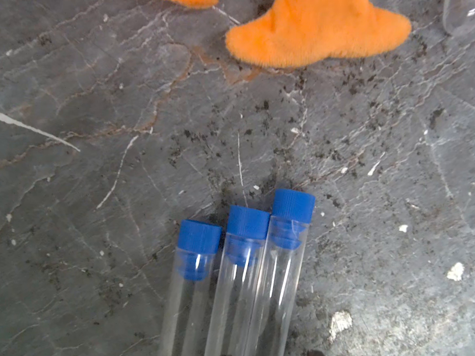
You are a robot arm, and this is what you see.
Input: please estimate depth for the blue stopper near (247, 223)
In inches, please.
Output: That's 4.0 in.
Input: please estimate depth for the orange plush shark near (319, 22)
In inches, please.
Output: That's 3.8 in.
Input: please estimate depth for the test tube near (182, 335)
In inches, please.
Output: That's 4.4 in.
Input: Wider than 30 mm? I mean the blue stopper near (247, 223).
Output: Nope
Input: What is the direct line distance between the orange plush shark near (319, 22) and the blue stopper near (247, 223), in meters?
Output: Just about 0.071 m.
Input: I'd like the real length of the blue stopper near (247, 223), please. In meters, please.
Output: Approximately 0.021 m.
